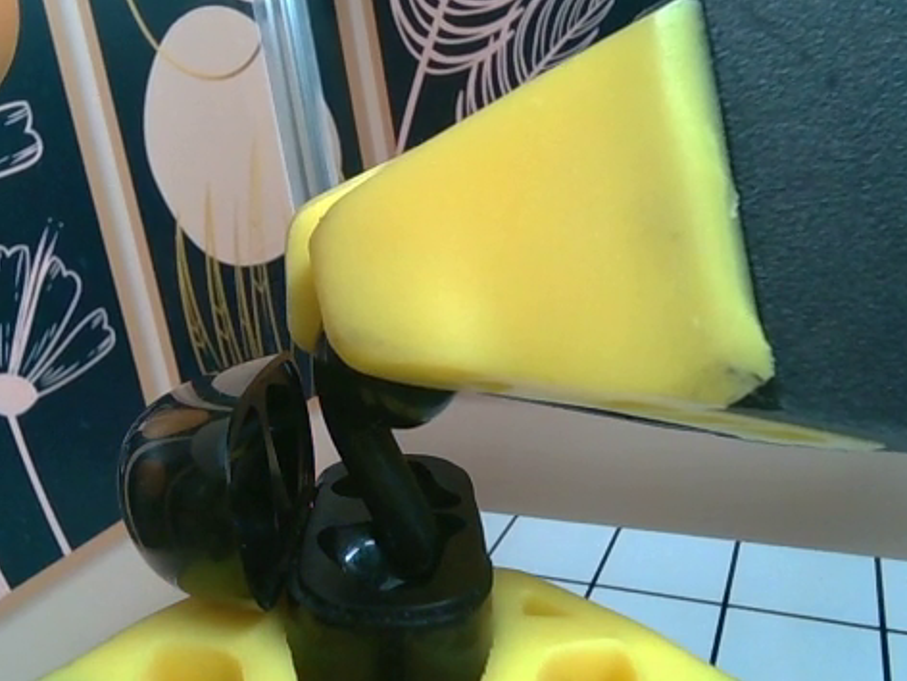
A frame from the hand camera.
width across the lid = 0.02 m
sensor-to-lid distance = 0.08 m
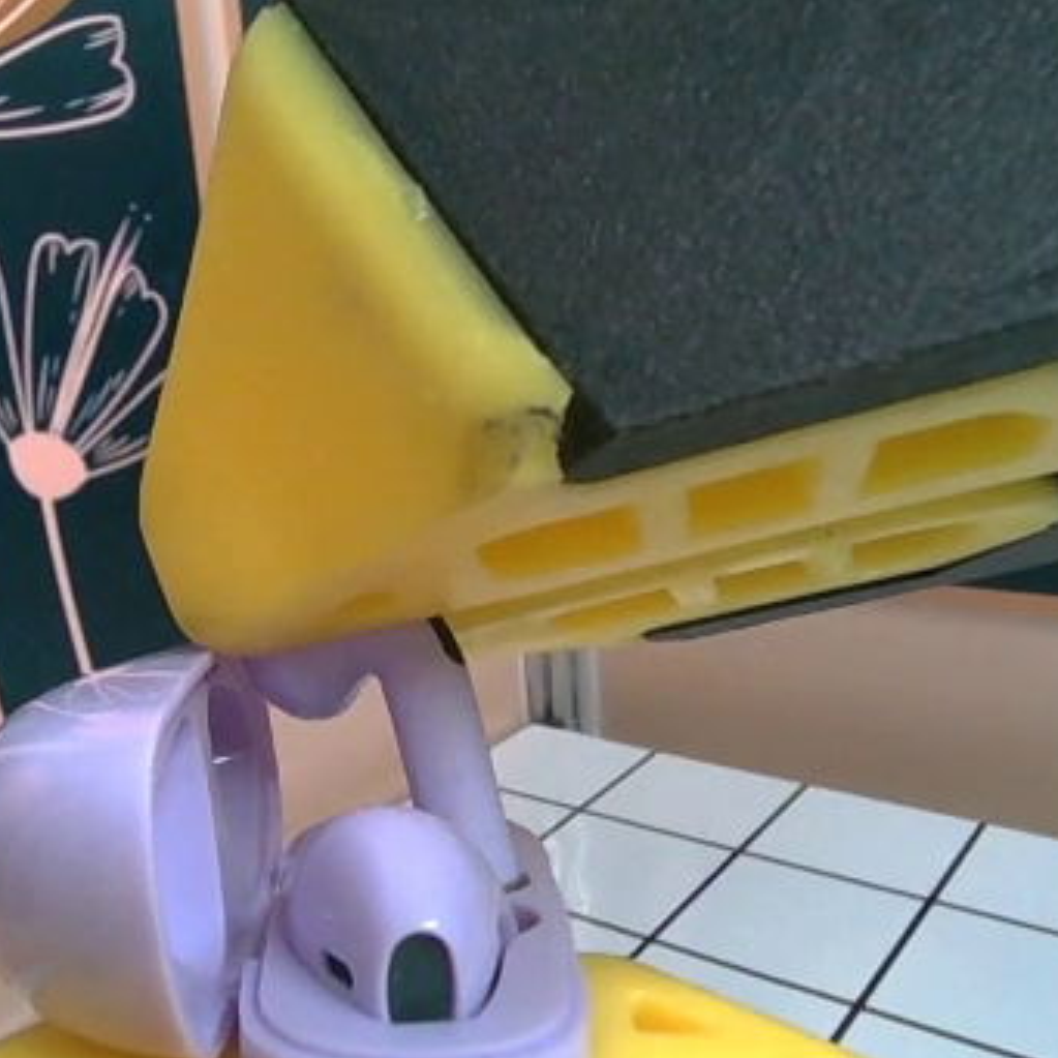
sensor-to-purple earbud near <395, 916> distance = 0.07 m
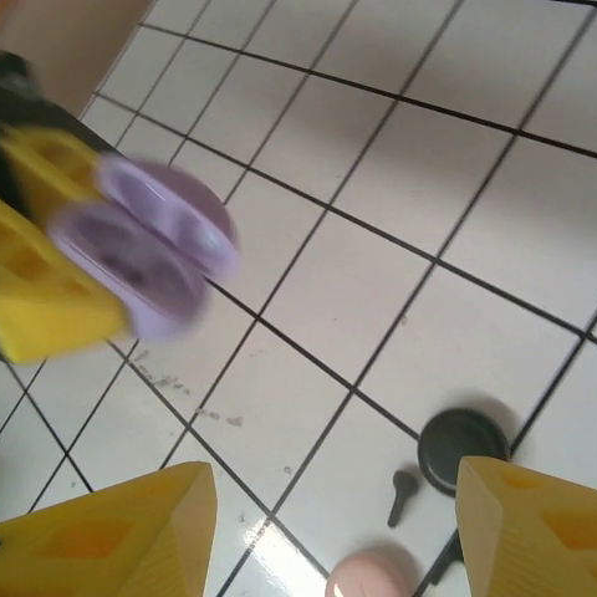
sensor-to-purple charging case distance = 0.14 m
